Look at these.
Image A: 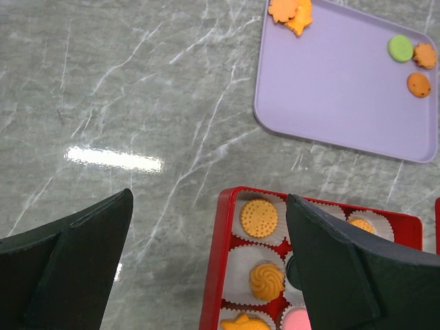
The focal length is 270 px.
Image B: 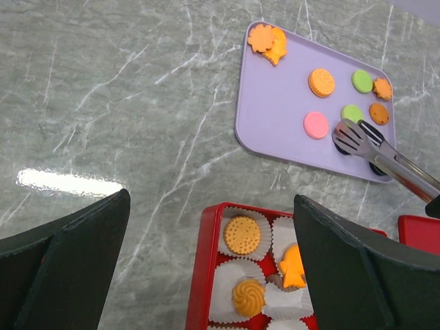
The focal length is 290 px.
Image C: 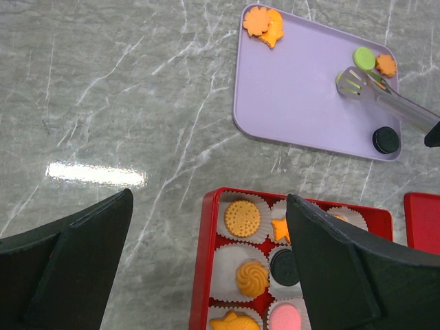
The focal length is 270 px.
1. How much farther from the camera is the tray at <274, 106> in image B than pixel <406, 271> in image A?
38.6 cm.
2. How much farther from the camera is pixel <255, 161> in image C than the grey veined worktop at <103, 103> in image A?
6.5 cm.
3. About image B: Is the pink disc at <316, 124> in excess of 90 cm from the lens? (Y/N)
N.
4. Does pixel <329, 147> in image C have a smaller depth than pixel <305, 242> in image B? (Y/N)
N.
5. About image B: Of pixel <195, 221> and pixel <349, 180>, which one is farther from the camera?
Pixel <349, 180>.
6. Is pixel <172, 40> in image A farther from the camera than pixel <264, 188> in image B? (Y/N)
N.
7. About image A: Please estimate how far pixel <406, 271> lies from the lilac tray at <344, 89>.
40.3 cm.
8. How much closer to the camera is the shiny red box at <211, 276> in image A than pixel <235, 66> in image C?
10.3 cm.
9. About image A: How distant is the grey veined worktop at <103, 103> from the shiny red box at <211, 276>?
23.7 cm.
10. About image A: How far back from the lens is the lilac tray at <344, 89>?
40.2 cm.
